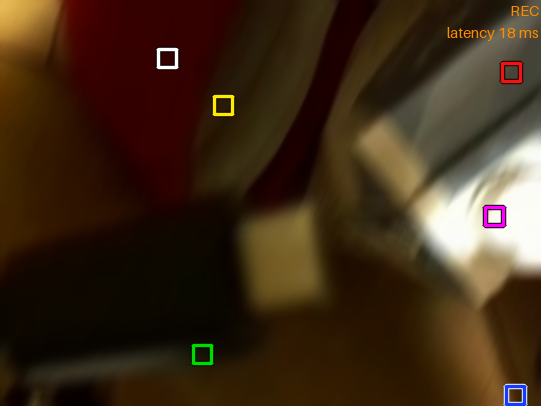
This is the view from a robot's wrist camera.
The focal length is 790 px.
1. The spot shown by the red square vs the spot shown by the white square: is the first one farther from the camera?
no
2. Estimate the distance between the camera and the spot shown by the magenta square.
20.7 cm
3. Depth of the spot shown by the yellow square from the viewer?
31.2 cm
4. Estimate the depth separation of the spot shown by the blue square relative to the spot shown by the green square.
18.8 cm
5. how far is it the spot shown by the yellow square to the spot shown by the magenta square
13.5 cm
